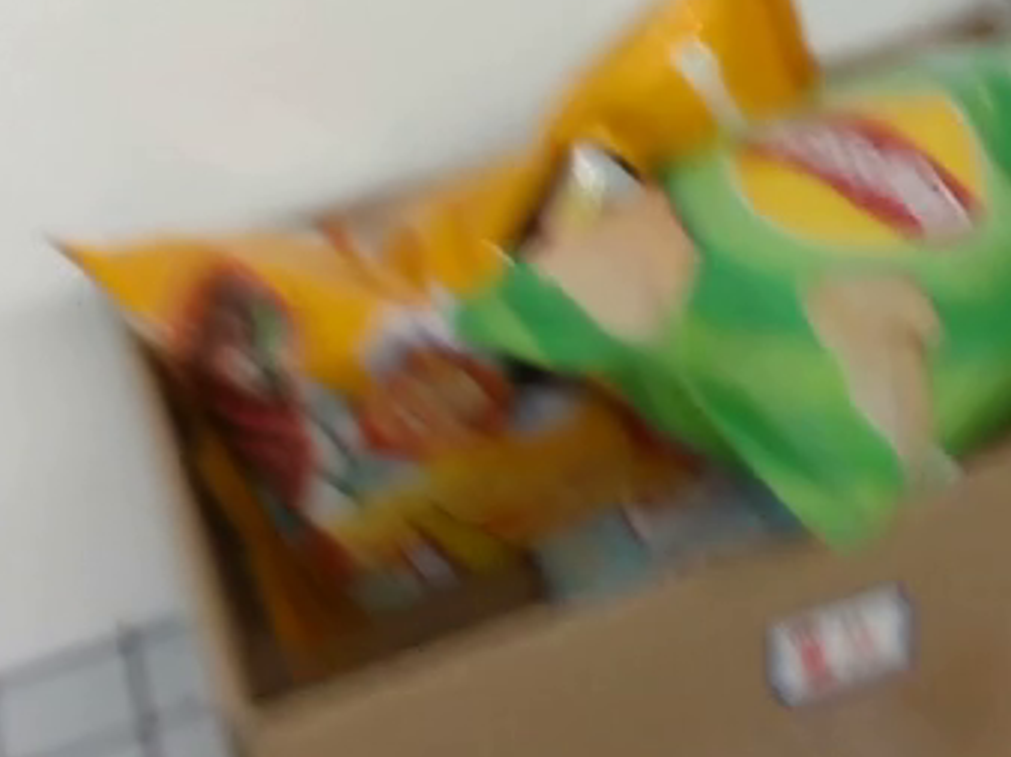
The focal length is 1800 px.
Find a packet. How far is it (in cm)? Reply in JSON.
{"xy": [839, 294], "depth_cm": 42.3}
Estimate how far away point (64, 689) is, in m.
0.61
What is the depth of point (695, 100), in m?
0.49
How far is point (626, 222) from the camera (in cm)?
45.7
